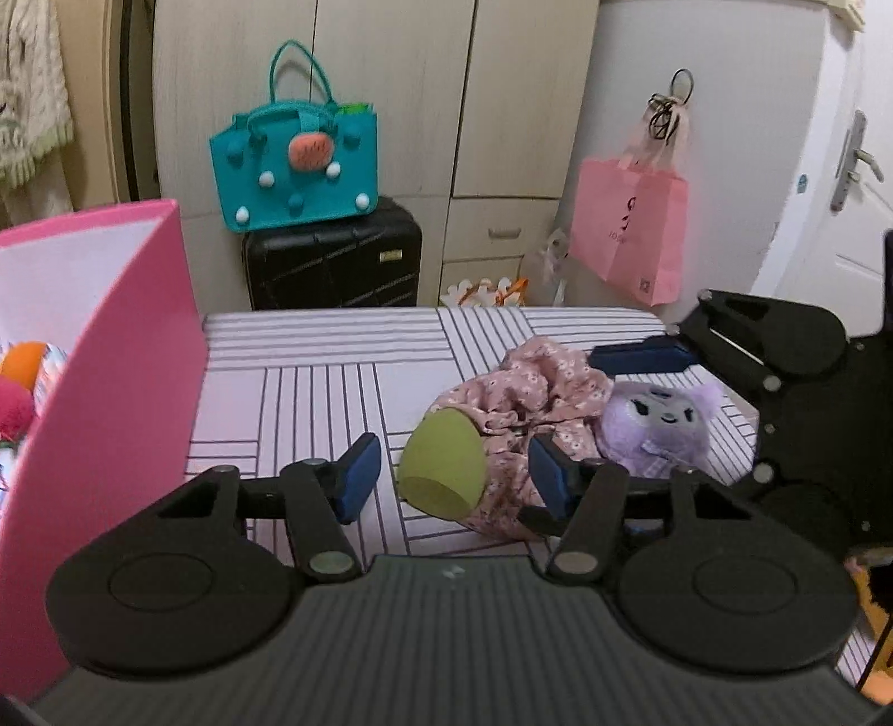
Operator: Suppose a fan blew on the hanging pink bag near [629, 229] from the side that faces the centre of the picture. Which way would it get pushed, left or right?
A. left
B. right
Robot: B
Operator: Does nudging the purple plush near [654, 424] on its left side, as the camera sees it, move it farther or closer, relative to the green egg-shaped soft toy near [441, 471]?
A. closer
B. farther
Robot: B
